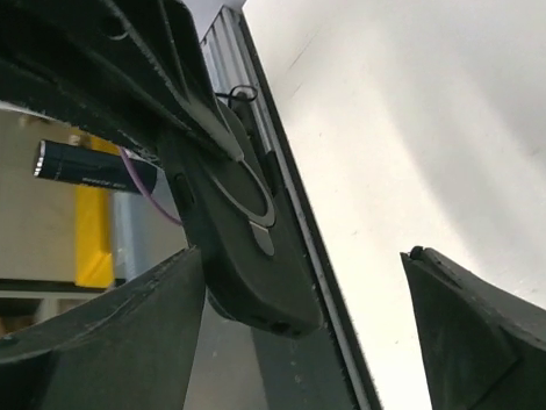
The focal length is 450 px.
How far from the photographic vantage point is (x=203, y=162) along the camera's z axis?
7.90 inches

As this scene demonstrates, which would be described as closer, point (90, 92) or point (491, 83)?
point (90, 92)

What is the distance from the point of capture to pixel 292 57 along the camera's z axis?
605 millimetres

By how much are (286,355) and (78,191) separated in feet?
8.94

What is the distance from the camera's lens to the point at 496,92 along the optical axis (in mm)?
356

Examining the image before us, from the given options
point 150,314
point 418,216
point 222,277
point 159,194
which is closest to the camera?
point 150,314

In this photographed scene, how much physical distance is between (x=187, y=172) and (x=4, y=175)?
9.805 ft

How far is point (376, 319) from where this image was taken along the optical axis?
41.8 cm

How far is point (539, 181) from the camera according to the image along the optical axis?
12.46 inches

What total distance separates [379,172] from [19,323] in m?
2.76

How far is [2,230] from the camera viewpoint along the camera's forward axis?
8.567 feet

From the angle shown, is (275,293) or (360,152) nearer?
(275,293)

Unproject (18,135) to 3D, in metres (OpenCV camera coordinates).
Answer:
(-1.568, -0.431, 2.913)

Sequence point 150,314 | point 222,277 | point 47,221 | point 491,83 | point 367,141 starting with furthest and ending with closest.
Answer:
point 47,221, point 367,141, point 491,83, point 222,277, point 150,314

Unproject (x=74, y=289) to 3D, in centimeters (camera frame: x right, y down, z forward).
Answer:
(-113.9, 49.0, 270.9)

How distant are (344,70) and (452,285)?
0.45m

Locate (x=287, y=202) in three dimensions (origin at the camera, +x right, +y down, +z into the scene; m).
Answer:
(0.019, -0.003, 0.566)

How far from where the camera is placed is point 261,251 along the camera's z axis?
189 mm

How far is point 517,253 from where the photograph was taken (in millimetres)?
322

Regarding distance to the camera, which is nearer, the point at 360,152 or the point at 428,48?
the point at 428,48

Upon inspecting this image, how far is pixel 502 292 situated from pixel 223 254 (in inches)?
3.81

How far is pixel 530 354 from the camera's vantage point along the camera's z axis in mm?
67

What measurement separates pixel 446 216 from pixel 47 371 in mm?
360
